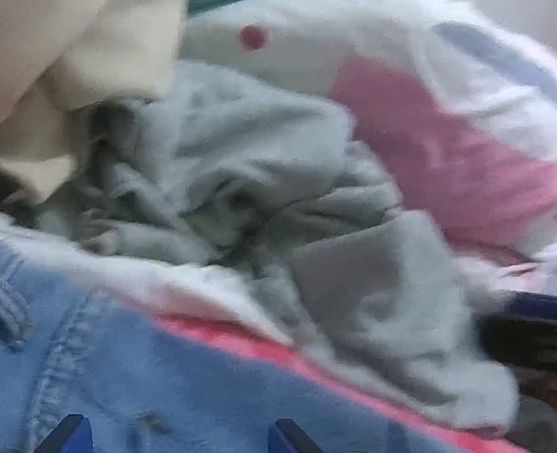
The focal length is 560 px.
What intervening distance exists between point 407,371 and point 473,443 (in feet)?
0.269

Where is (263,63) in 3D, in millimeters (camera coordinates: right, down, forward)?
(-9, -131, 442)

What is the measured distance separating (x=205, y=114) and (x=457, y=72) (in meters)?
0.225

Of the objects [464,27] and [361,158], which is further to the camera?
[464,27]

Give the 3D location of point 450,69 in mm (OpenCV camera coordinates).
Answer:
(148, -134, 451)

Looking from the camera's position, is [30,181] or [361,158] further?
[361,158]

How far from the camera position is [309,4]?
0.447 meters

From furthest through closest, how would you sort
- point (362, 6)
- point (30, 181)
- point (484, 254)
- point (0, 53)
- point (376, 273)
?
point (484, 254), point (362, 6), point (376, 273), point (30, 181), point (0, 53)

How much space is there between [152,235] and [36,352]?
16.9 cm

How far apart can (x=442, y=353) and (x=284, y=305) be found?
0.407 feet

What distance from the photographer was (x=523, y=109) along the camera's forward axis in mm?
501

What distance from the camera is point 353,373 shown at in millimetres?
371

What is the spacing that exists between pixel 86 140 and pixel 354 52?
0.750 feet

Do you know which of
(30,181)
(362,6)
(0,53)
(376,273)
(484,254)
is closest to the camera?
(0,53)

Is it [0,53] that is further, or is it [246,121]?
[246,121]

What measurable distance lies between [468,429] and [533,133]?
284 millimetres

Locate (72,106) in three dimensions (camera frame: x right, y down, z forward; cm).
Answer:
(-11.1, -6.9, 29.6)

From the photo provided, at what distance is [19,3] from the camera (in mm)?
213

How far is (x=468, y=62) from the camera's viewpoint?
461mm

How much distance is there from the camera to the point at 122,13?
0.293m

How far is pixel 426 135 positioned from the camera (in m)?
0.466

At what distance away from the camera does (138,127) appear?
0.325 m

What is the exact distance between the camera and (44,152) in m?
0.299
